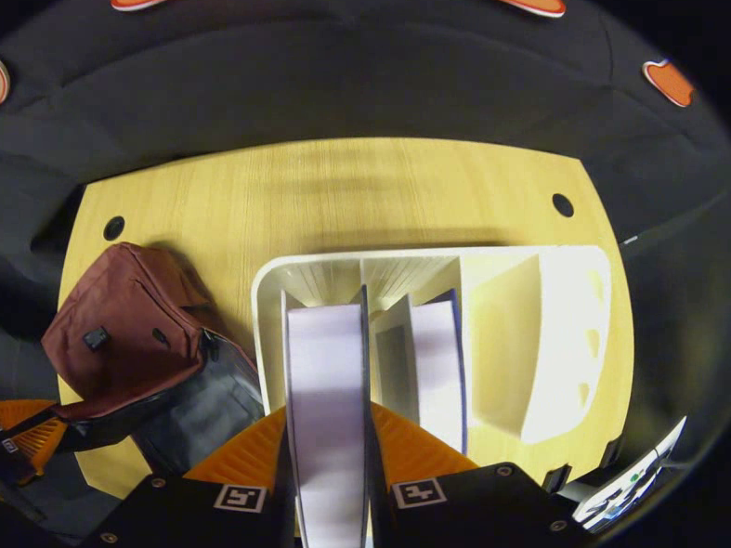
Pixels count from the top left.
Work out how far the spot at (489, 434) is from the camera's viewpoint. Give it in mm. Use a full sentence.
The depth of the spot at (489, 434) is 356 mm.
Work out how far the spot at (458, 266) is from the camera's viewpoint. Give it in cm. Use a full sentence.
The spot at (458, 266) sits 24.6 cm from the camera.
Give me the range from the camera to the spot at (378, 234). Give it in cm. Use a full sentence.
Along the camera's viewing axis, the spot at (378, 234) is 42.3 cm out.
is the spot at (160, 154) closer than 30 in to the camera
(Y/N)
Y
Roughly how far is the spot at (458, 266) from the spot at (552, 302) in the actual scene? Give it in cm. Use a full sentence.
The distance from the spot at (458, 266) to the spot at (552, 302) is 11.5 cm.
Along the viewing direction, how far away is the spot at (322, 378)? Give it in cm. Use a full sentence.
The depth of the spot at (322, 378) is 12.6 cm.
